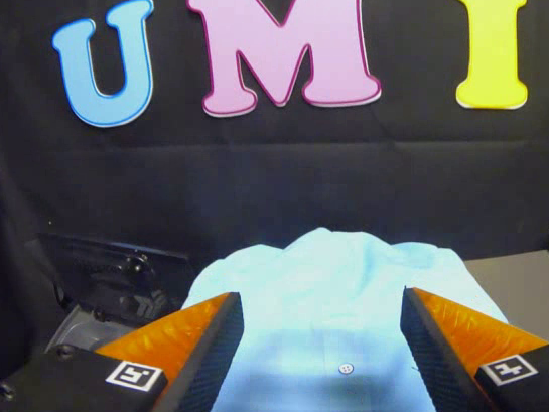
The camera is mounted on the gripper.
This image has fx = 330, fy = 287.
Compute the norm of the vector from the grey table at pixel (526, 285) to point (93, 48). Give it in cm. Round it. 117 cm
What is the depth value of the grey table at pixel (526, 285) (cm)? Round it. 56 cm
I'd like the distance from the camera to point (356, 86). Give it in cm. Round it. 54 cm
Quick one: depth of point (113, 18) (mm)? 559 mm
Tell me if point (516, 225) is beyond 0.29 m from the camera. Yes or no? Yes
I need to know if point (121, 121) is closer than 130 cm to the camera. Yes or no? Yes
